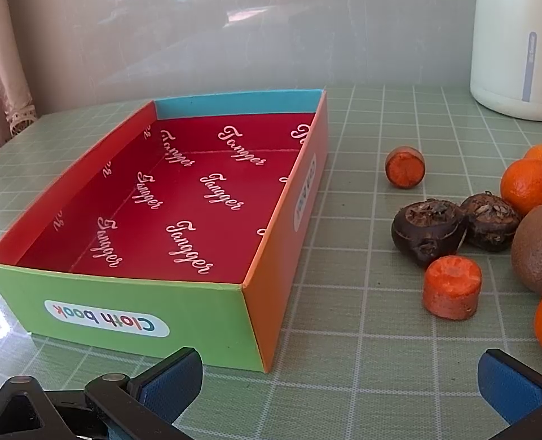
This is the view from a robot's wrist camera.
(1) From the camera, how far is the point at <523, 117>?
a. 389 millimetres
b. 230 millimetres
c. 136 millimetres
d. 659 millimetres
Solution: a. 389 millimetres
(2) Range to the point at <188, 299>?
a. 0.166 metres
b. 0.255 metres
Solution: a. 0.166 metres
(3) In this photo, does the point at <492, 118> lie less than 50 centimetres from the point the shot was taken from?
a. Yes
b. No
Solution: a. Yes
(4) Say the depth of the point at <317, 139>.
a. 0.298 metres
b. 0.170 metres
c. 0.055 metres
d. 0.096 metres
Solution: a. 0.298 metres
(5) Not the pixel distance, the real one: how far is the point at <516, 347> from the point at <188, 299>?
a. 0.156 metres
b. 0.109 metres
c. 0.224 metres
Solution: a. 0.156 metres
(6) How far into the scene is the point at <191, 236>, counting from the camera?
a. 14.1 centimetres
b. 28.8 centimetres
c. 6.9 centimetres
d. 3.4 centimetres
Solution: b. 28.8 centimetres
